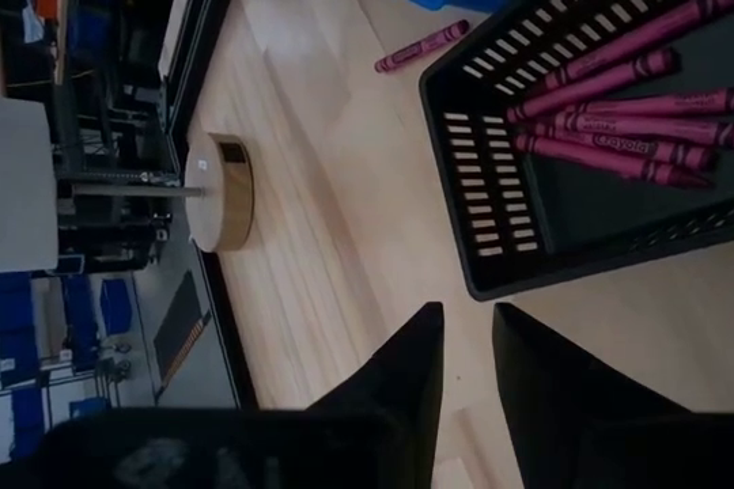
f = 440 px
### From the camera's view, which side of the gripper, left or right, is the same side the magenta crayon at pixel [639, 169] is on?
right

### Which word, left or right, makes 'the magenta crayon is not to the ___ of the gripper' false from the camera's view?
right

